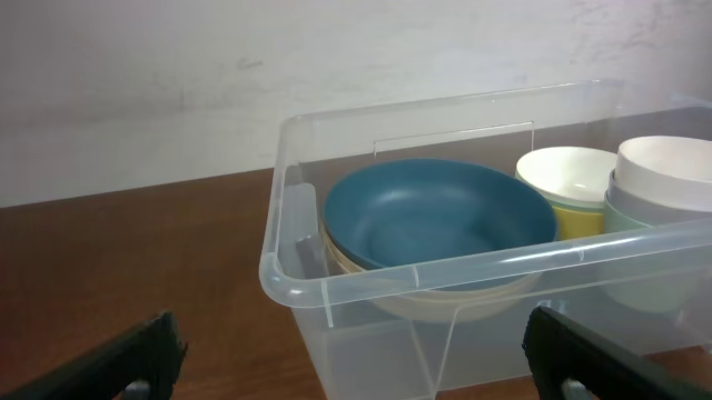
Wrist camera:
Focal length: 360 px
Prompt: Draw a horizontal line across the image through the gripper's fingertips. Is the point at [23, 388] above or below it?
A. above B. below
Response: B

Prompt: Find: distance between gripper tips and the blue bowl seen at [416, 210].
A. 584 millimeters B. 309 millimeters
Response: B

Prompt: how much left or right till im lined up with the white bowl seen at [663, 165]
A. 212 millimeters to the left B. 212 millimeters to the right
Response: B

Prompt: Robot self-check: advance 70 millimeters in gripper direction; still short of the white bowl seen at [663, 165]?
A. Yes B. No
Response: A

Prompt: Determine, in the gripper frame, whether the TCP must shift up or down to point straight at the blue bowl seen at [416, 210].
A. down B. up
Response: A

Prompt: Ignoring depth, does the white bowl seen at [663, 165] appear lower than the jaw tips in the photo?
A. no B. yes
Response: A

